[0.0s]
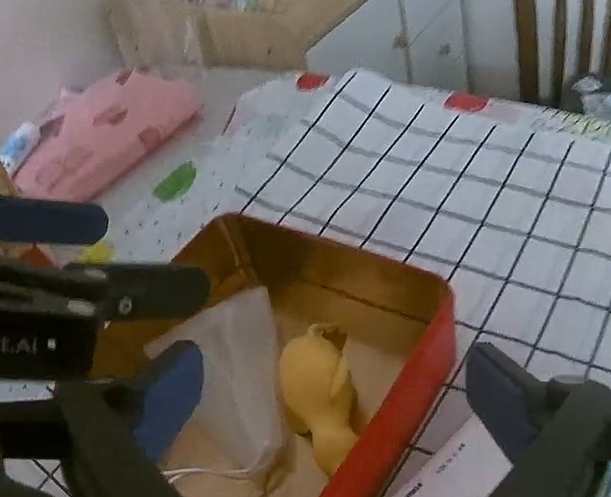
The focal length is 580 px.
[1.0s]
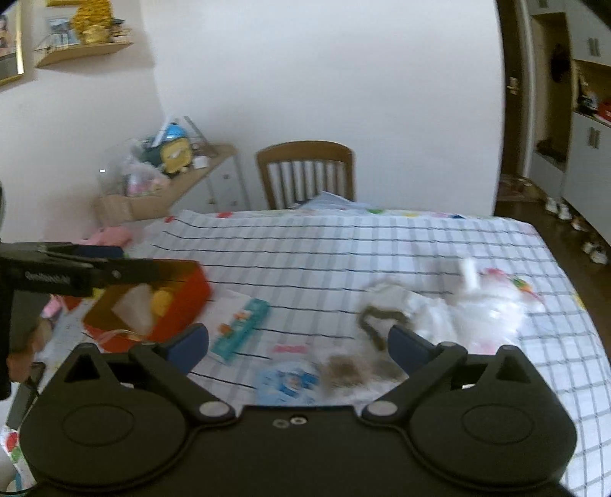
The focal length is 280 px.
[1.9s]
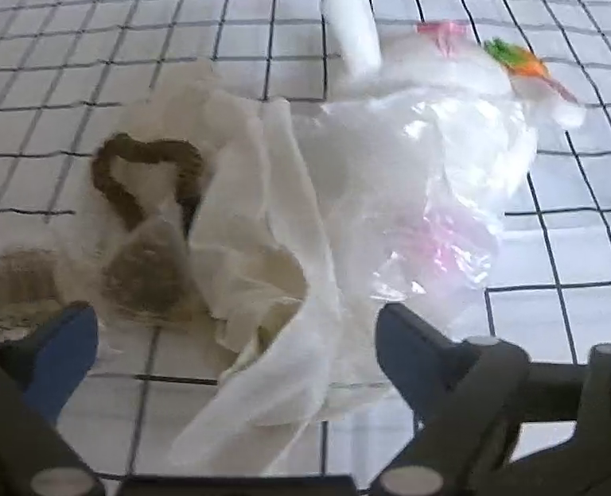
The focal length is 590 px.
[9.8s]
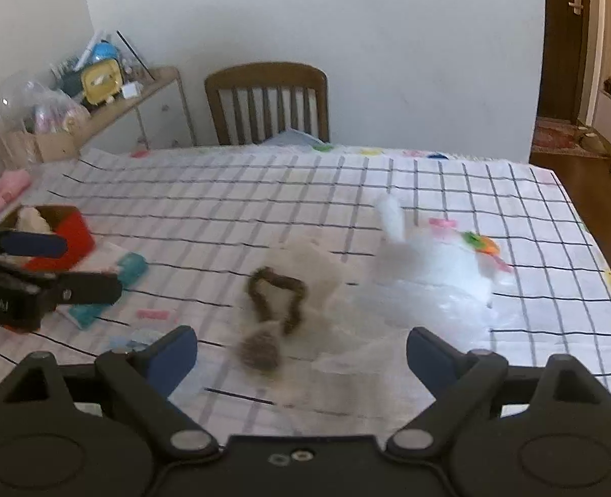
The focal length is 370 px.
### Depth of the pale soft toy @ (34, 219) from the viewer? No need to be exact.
Somewhere near 405 millimetres.

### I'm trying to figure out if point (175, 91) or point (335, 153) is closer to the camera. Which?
Point (335, 153), I think.

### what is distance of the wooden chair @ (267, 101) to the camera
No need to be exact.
1193 millimetres from the camera.

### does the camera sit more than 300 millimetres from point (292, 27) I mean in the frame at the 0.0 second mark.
Yes.

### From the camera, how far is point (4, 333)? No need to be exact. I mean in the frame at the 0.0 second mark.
Looks like 122 millimetres.

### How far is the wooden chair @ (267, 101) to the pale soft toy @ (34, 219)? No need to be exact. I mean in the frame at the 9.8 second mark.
Roughly 939 millimetres in a straight line.

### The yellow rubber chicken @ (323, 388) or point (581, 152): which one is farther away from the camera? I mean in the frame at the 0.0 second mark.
I'd go with point (581, 152).

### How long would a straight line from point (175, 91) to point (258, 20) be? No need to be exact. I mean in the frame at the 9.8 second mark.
It comes to 389 millimetres.

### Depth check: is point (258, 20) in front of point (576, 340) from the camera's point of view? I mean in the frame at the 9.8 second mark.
No.

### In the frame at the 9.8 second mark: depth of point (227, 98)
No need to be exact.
Somewhere near 1232 millimetres.

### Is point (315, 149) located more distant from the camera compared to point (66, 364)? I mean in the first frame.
Yes.

